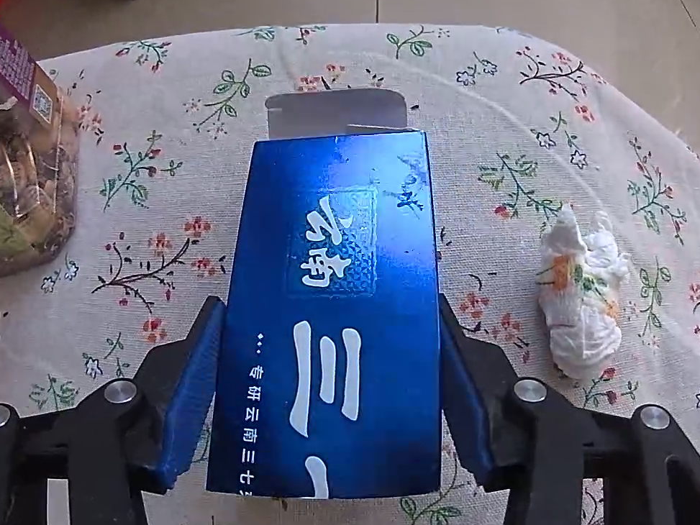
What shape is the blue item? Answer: Rectangular box
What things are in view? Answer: Blue box, crumpled tissue, clear plastic container, floral tablecloth, gripper
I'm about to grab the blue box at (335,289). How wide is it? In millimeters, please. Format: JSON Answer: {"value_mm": 53}
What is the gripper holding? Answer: The gripper is holding a blue box with white Chinese characters.
